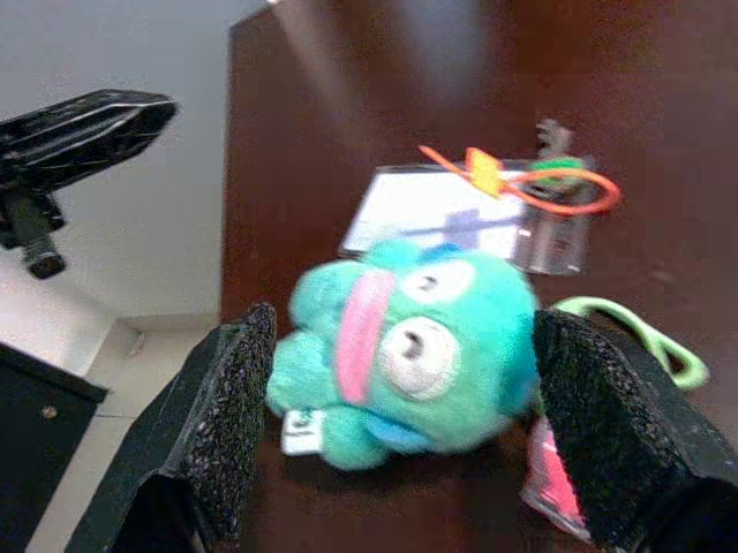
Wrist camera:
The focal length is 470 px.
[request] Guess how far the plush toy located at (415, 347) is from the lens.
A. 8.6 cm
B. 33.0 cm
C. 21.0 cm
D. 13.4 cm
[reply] D
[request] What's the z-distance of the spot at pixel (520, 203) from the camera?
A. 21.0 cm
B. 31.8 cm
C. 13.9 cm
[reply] A
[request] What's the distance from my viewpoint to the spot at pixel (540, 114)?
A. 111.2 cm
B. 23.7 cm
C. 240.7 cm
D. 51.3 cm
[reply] B
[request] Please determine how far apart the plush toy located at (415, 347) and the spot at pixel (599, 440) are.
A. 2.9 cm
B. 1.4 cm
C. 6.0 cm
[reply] C
